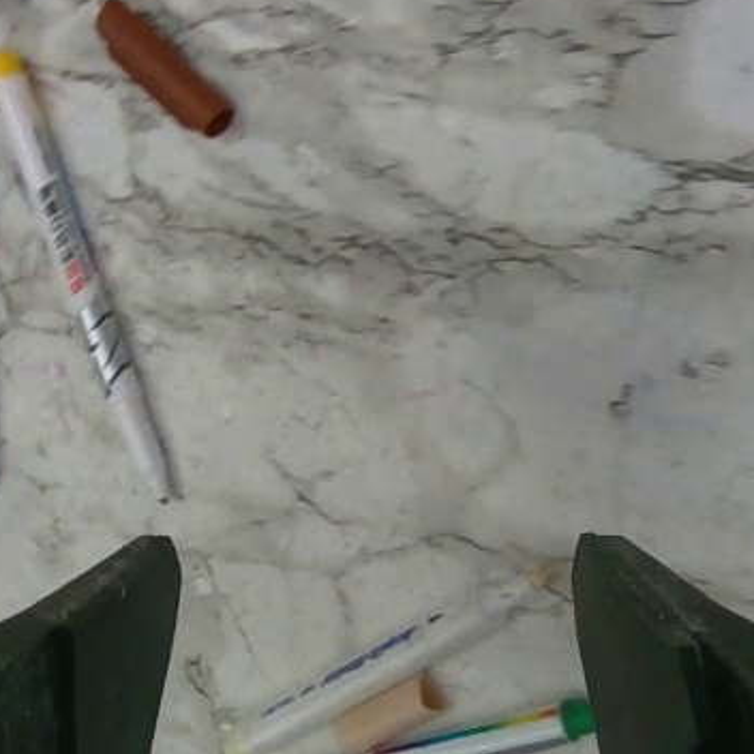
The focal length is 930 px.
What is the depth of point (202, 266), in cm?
25.0
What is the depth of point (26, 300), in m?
0.270
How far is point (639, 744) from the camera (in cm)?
11.0
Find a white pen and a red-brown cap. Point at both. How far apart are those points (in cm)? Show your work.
White pen: pixel (37, 163), depth ≈ 25.1 cm
Red-brown cap: pixel (151, 61), depth ≈ 23.3 cm
Difference in the image plane ≈ 4.2 cm
Depth difference = 25.1 - 23.3 = 1.8 cm
Straight-line distance = sqrt(difference in the image plane^2 + depth difference^2) = sqrt(4.2^2 + 1.8^2) = 4.6 cm
